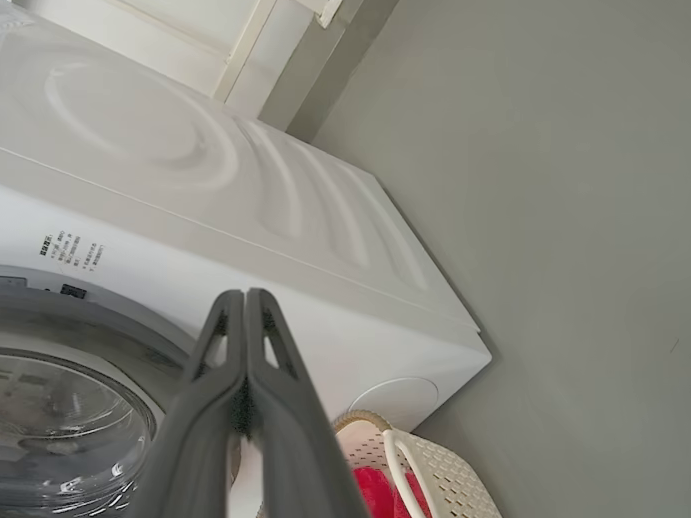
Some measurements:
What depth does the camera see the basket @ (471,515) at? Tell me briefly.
The camera sees the basket @ (471,515) at a depth of 46.3 cm.
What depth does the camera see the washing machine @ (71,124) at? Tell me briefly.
The camera sees the washing machine @ (71,124) at a depth of 44.2 cm.
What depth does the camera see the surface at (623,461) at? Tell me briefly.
The camera sees the surface at (623,461) at a depth of 48.3 cm.
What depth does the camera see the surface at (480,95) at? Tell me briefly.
The camera sees the surface at (480,95) at a depth of 82.2 cm.
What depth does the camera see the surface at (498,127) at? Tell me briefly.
The camera sees the surface at (498,127) at a depth of 76.4 cm.
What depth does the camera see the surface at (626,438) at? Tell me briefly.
The camera sees the surface at (626,438) at a depth of 48.9 cm.
